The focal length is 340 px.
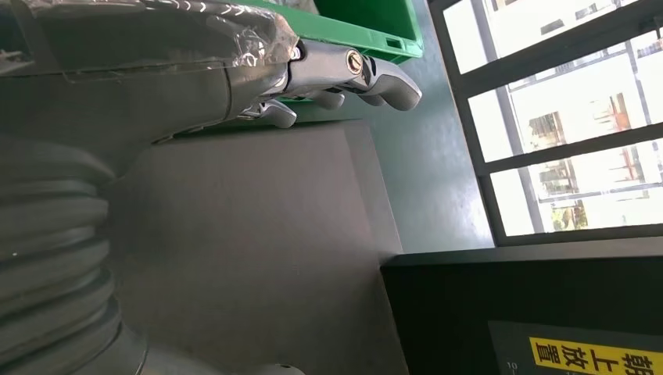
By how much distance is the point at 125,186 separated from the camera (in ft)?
0.533

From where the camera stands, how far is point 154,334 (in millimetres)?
159

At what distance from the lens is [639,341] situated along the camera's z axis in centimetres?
18.8
